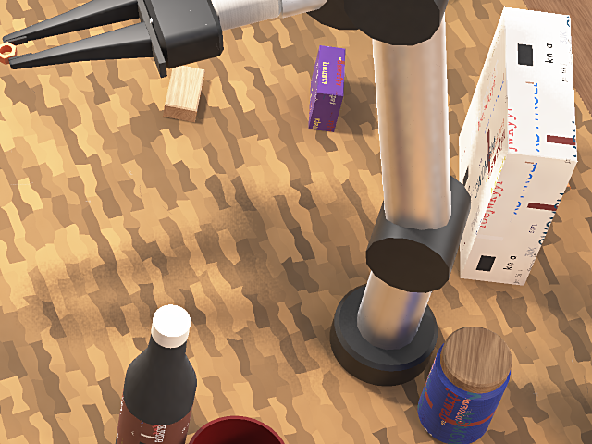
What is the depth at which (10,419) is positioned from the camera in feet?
5.89

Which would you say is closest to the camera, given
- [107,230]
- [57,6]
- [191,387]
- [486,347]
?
[191,387]

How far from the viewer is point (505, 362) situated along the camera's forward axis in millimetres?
1778

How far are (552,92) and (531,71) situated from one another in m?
0.03

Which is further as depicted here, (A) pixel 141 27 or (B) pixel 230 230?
(B) pixel 230 230

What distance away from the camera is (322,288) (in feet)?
6.32

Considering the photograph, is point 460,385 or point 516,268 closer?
point 460,385

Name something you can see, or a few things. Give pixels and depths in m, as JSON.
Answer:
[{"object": "block", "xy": [184, 92], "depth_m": 2.012}, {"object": "jar", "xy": [464, 385], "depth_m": 1.764}]

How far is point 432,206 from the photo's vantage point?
1684 mm

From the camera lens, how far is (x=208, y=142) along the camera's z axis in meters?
2.01

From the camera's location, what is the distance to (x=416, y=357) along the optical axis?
1.85 m

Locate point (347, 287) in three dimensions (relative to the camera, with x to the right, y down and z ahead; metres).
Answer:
(0.049, 0.062, 1.930)

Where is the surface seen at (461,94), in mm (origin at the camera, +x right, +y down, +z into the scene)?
(171, -132, 2090)

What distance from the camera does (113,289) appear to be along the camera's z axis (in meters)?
1.89

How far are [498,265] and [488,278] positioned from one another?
0.02m

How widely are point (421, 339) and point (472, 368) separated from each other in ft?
0.35

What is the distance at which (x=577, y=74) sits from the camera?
3352 millimetres

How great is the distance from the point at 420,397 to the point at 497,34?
35.1 centimetres
